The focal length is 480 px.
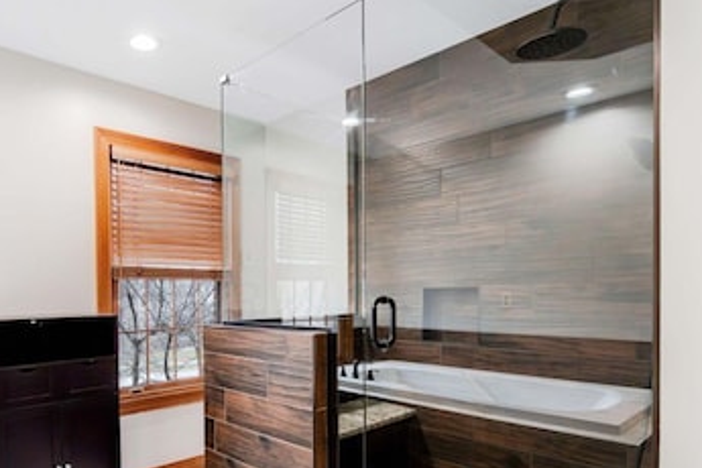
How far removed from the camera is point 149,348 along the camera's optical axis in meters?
2.91

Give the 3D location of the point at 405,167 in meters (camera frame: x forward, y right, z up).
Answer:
(2.94, 0.26, 0.35)

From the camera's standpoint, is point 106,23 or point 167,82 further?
point 167,82

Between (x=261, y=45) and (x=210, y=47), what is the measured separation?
283 mm

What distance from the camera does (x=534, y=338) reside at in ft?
8.06

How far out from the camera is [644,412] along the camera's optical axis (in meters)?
1.54

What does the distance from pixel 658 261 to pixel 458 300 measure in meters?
1.42

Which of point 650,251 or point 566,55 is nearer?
point 650,251

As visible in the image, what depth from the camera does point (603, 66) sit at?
229 cm

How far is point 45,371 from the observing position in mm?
2055

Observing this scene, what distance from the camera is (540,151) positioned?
2583 mm

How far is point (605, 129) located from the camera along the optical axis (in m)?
2.25

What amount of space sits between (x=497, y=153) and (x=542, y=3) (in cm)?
65

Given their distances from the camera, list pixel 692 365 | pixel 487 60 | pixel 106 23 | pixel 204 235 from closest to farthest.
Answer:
pixel 692 365 < pixel 106 23 < pixel 487 60 < pixel 204 235

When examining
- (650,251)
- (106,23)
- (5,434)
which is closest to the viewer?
(650,251)

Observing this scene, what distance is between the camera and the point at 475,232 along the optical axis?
2731 millimetres

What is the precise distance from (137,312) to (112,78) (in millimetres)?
1481

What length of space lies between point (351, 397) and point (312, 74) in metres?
1.76

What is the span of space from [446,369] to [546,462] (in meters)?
0.62

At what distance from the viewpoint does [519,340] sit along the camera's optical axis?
98.7 inches

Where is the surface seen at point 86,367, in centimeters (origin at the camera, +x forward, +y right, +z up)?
(221, -140, -70)

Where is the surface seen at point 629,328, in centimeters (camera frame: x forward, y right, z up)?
(194, 94, -36)

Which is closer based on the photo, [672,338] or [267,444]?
[672,338]
